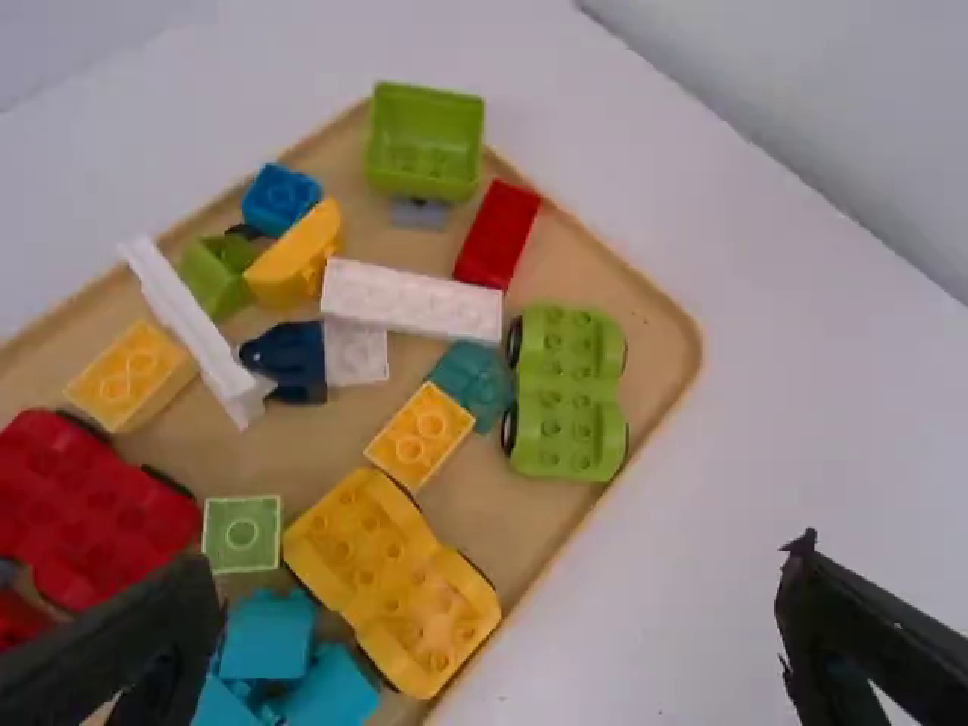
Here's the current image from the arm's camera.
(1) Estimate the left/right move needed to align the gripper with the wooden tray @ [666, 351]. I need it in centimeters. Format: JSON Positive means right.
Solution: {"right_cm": 10.0}
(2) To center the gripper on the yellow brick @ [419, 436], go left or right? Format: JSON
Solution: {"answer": "left"}
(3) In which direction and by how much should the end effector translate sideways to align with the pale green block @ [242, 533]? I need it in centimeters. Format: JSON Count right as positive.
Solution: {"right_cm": -11.3}
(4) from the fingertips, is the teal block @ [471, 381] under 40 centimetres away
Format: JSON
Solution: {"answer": true}
